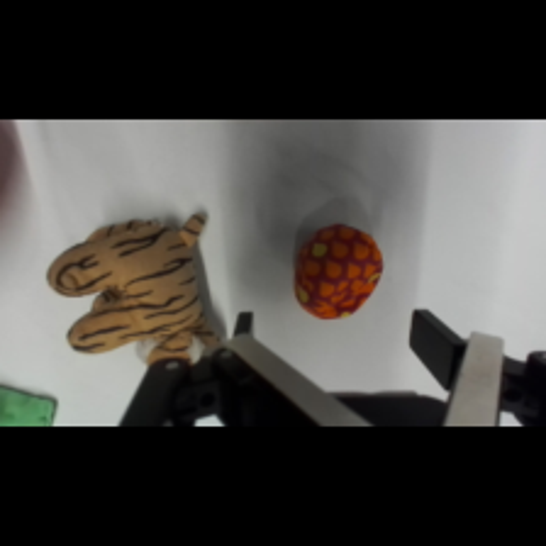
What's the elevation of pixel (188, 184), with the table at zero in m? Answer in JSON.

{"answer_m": 0.000}

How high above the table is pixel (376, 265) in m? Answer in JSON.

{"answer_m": 0.052}

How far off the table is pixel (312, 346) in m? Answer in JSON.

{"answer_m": 0.000}

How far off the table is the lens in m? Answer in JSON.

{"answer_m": 0.232}

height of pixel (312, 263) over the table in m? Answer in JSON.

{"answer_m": 0.050}

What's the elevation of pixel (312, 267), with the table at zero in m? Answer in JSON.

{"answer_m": 0.051}

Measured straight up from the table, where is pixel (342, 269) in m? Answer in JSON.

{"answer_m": 0.056}

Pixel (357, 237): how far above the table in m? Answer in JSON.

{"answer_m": 0.049}

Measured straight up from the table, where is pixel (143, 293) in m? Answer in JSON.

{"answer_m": 0.055}

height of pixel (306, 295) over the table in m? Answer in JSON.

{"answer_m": 0.050}

